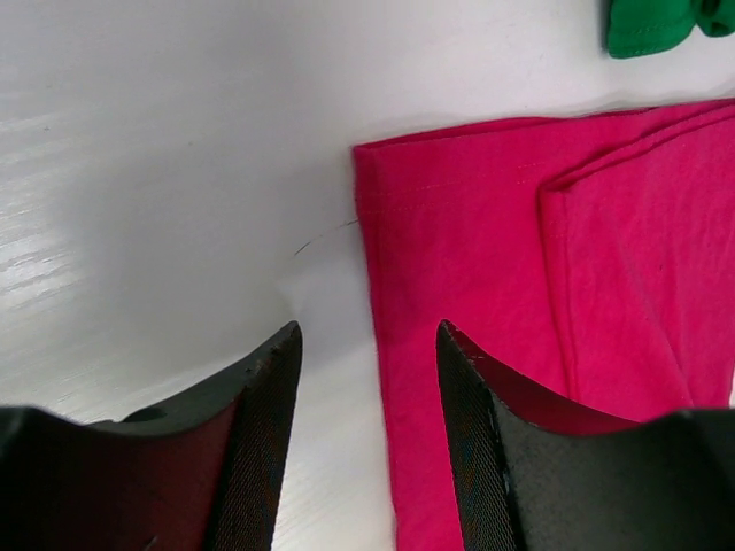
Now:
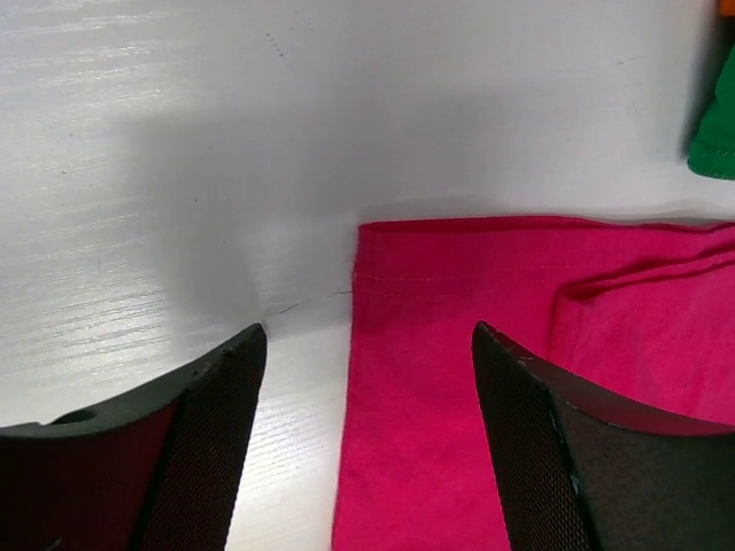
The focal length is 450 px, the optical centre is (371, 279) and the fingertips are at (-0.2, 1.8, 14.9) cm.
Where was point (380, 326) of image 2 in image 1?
[393, 249]
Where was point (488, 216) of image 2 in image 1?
[462, 124]
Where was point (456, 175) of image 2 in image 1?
[425, 88]
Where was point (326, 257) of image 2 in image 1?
[328, 187]
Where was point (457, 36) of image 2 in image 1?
out of view
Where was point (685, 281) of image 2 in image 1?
[636, 162]
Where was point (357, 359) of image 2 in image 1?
[379, 290]
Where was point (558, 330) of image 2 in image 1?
[548, 226]
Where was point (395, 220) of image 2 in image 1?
[382, 139]
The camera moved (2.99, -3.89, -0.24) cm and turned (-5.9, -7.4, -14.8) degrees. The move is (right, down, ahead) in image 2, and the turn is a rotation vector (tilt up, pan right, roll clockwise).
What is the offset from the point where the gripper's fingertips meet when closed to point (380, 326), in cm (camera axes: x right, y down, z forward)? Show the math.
Same point in image 1: (393, 249)
Lens distortion: small
Without the rotation = (393, 249) rotated by (5.9, 7.4, 14.8) degrees = (465, 216)
Parallax in y = 216 − 326 = -110 px
Pixels from centre = 216 − 279 = -63 px
Depth = (focal length × move down − pixels from centre × move ahead) / parallax = (450 × (-3.89) − (-63) × (-0.24)) / (-110) = (-1750.5 − 15.12) / (-110) = -1765.62 / (-110) = 16.1 cm
Right of the camera = (x − centre x) × depth / focal length = (380 − 371) × 16.1 / 450 = 0.3 cm
Down from the camera = (y − centre y) × depth / focal length = (326 − 279) × 16.1 / 450 = 1.7 cm
From the fingertips = (right, down, depth) − fingertips = (0.3, 1.7, 16.1) − (-0.2, 1.8, 14.9) = (0.5, -0.1, 1.2) cm
Between the fingers? maybe
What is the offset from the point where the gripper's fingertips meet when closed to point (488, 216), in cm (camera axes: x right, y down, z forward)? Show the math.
Same point in image 1: (462, 124)
Lens distortion: small
Without the rotation = (462, 124) rotated by (5.9, 7.4, 14.8) degrees = (576, 102)
Parallax in y = 102 − 216 = -114 px
Pixels from centre = 102 − 279 = -177 px
Depth = (focal length × move down − pixels from centre × move ahead) / parallax = (450 × (-3.89) − (-177) × (-0.24)) / (-114) = (-1750.5 − 42.48) / (-114) = -1792.98 / (-114) = 15.7 cm
Right of the camera = (x − centre x) × depth / focal length = (488 − 371) × 15.7 / 450 = 4.1 cm
Down from the camera = (y − centre y) × depth / focal length = (216 − 279) × 15.7 / 450 = -2.2 cm
From the fingertips = (right, down, depth) − fingertips = (4.1, -2.2, 15.7) − (-0.2, 1.8, 14.9) = (4.3, -4.0, 0.8) cm
Between the fingers? no
